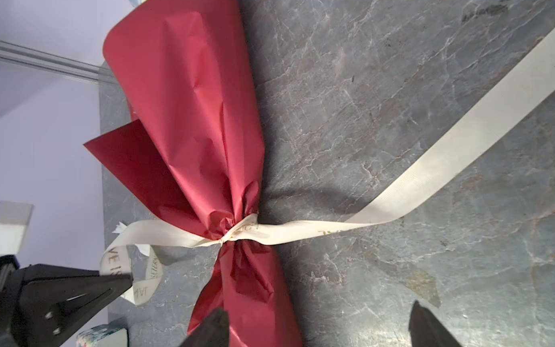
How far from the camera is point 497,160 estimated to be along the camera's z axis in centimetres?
15.2

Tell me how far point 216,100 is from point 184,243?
0.145 metres

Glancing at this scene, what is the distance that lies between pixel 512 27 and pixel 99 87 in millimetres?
903

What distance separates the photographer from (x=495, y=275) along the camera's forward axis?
0.153 metres

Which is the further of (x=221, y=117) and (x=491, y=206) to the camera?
(x=221, y=117)

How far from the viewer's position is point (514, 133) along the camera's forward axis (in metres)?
0.146

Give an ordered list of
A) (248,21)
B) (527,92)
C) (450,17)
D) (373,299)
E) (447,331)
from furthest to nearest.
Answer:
(248,21) → (373,299) → (450,17) → (527,92) → (447,331)

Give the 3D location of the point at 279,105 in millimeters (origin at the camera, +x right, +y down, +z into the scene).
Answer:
(4, -70, 297)

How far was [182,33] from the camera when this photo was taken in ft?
0.866

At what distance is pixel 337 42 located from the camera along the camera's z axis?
0.243m

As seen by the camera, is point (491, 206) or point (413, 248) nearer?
point (491, 206)

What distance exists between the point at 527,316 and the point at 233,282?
0.693ft

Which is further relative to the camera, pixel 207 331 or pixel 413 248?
pixel 413 248

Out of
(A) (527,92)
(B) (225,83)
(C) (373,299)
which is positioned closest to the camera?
(A) (527,92)

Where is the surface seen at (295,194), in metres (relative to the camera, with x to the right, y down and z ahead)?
(0.020, 0.020, 0.278)

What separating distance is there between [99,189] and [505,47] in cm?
86.5

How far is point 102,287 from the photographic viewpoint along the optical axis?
30.2cm

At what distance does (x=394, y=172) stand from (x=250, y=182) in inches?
5.36

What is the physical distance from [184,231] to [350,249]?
0.571ft

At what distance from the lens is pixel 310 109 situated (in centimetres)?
26.5

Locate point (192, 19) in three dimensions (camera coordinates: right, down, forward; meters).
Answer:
(-0.077, -0.135, 0.264)

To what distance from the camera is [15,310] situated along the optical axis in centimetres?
26.3

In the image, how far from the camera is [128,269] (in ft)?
1.053
